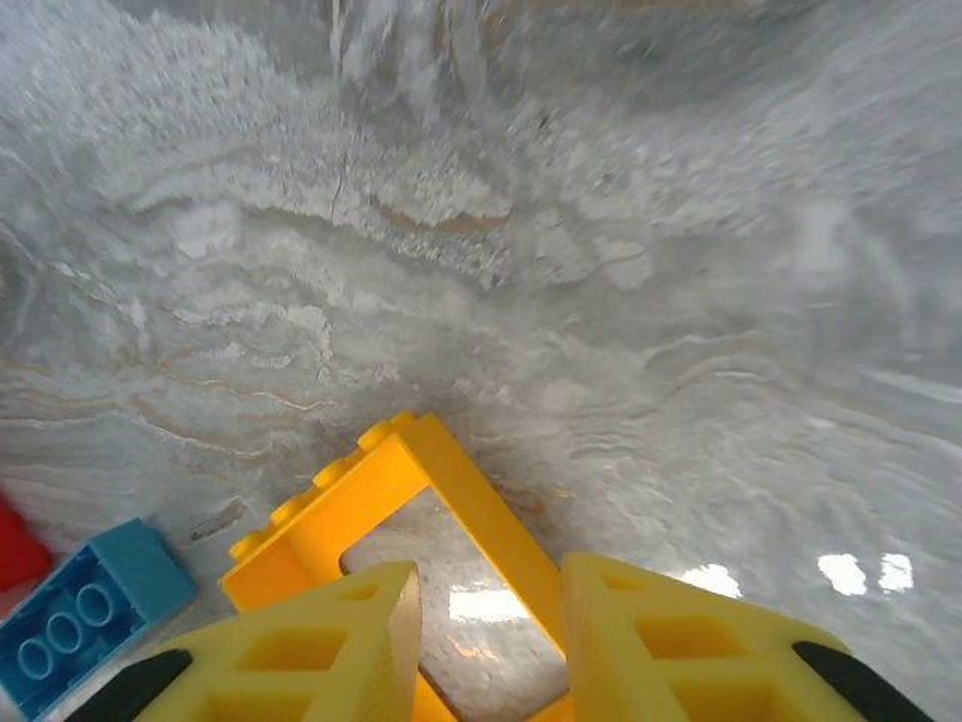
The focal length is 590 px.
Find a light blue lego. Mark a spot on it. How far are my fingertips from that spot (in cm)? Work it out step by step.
Where the fingertips would meet: pixel (489, 584), depth ≈ 9.3 cm
Light blue lego: pixel (122, 585), depth ≈ 16.9 cm
Forward = object depth - fingertip depth = 16.9 - 9.3 = 7.6 cm
Right of the fingertips ≈ -10.6 cm
Down from the fingertips ≈ 3.0 cm
Distance = sqrt(forward^2 + right^2 + down^2) = sqrt(7.6^2 + (-10.6)^2 + 3.0^2) = 13.4 cm
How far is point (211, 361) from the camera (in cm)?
18.2
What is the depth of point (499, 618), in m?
0.169
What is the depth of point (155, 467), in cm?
19.1
